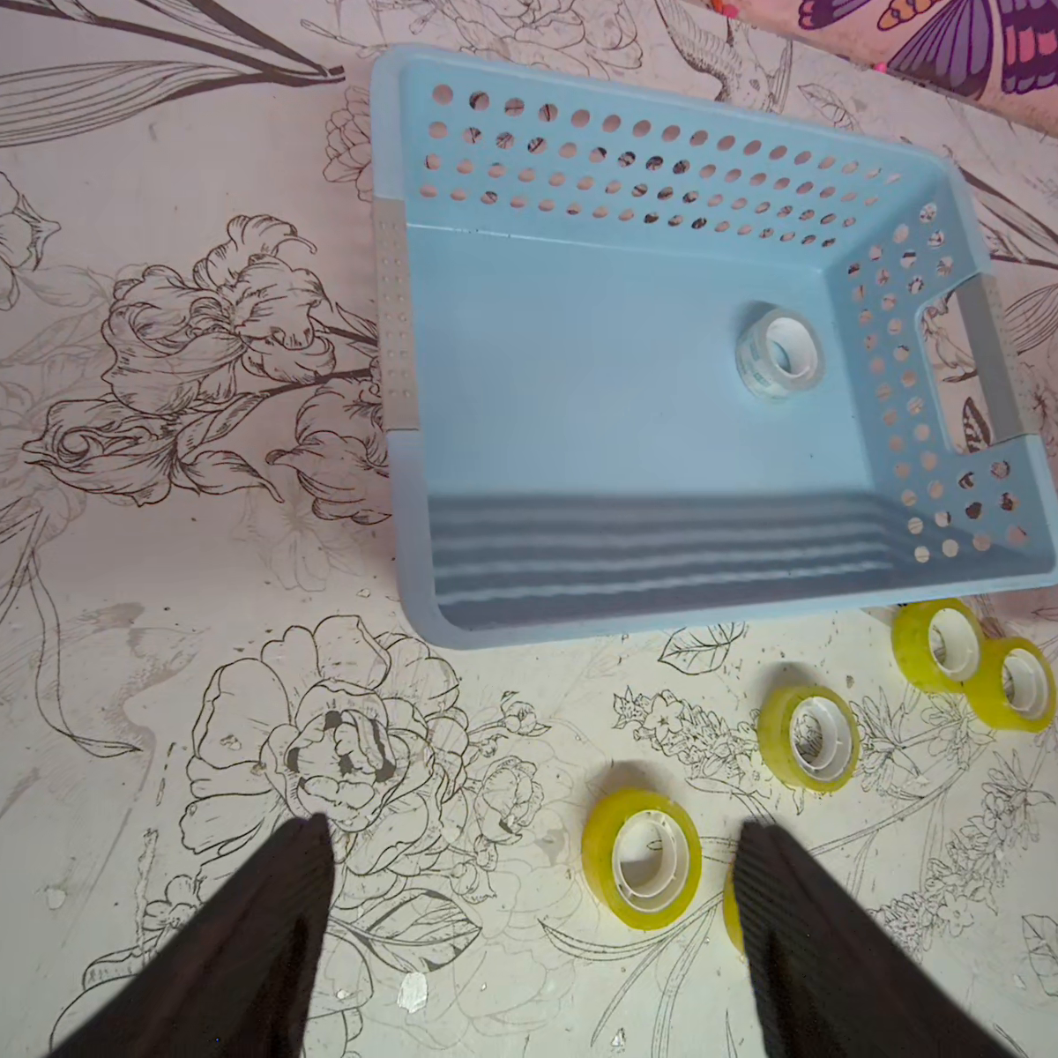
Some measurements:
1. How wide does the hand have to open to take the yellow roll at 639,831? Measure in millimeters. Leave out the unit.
51
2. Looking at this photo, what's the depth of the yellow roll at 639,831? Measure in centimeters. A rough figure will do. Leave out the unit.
26
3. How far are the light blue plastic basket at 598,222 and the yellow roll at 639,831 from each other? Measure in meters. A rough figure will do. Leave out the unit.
0.28
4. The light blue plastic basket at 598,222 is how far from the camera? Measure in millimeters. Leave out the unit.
309
